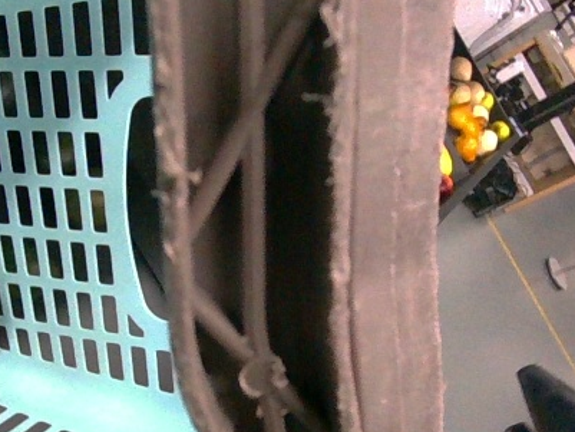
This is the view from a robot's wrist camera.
Q1. Which of the two, the point at [344, 309] or the point at [43, 247], is further from the camera?
A1. The point at [43, 247].

